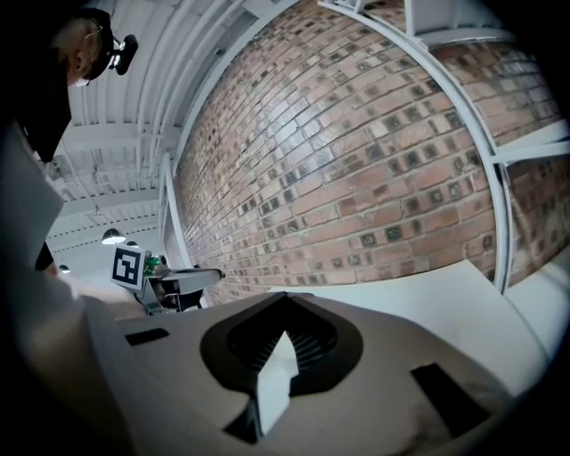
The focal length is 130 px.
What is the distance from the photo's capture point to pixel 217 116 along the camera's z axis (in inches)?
29.67

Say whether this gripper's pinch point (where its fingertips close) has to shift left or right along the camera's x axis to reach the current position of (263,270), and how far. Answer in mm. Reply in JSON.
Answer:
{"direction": "left", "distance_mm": 120}

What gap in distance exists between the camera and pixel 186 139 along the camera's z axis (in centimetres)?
116.7

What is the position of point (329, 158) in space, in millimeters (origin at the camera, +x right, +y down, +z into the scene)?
(148, -226, 412)

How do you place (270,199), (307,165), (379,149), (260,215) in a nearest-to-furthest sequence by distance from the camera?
(379,149), (307,165), (270,199), (260,215)

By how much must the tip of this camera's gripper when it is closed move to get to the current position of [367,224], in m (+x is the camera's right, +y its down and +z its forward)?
(0.262, -0.055, 0.277)

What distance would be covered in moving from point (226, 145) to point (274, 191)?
50.4 centimetres

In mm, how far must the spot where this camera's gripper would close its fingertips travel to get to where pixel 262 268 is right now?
664

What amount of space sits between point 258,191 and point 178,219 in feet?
4.532

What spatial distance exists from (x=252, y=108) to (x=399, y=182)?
741 mm

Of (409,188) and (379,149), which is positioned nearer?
(409,188)

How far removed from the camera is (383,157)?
1.040 feet

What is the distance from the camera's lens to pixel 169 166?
1.373 m

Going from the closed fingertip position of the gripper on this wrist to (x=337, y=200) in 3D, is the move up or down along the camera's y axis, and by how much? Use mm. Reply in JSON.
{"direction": "up", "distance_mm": 135}

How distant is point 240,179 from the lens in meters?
0.699

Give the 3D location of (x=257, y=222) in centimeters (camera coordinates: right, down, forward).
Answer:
(-14.3, -1.7, 67.8)

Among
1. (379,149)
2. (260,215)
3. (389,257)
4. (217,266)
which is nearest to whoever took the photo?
(379,149)

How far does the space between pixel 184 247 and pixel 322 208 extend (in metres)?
1.618

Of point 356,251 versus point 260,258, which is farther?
point 260,258

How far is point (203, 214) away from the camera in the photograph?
43.49 inches

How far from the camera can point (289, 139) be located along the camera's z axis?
0.482 meters

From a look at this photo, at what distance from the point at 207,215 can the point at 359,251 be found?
43.94 inches

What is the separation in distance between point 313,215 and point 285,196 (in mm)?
148

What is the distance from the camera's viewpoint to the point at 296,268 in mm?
586

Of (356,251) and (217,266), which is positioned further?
(217,266)

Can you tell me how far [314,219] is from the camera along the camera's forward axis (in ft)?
1.607

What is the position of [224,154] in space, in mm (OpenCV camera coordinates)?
(-388, -453, 758)
